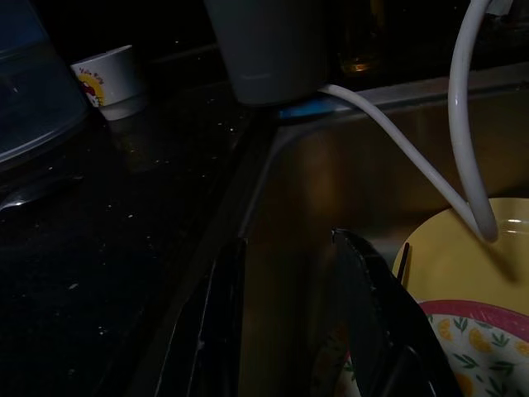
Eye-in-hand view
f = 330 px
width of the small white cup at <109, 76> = 3.1 inches
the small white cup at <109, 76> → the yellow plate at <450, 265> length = 18.8 inches
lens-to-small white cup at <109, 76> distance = 17.4 inches
